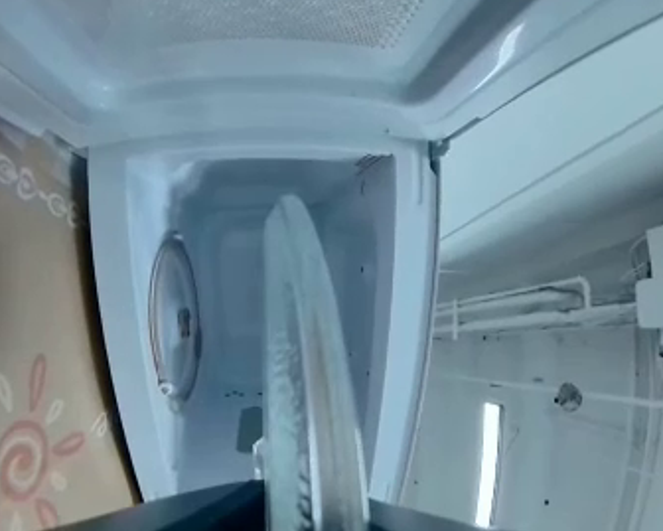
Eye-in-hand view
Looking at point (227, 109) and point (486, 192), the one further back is point (486, 192).
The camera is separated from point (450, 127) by 17.7 cm.
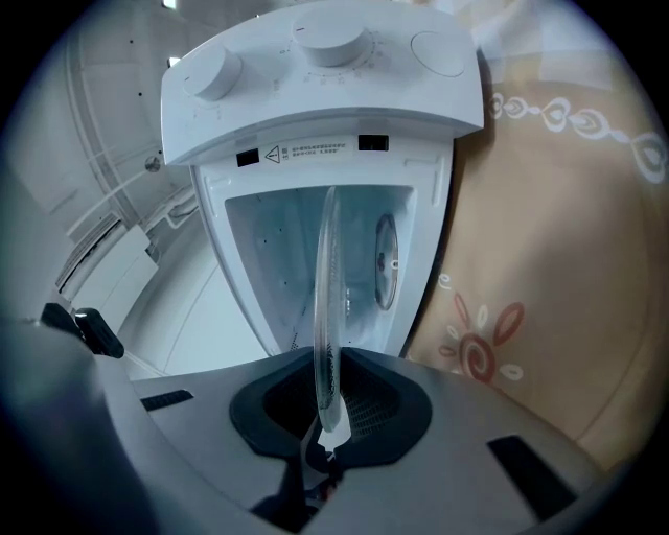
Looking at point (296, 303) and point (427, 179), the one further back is point (296, 303).
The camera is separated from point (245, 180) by 11.5 cm.
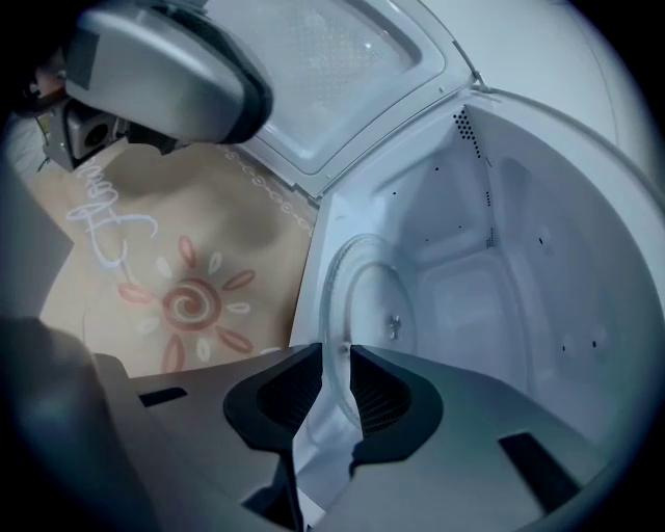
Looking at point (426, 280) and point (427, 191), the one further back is point (426, 280).
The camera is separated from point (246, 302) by 12.9 cm.
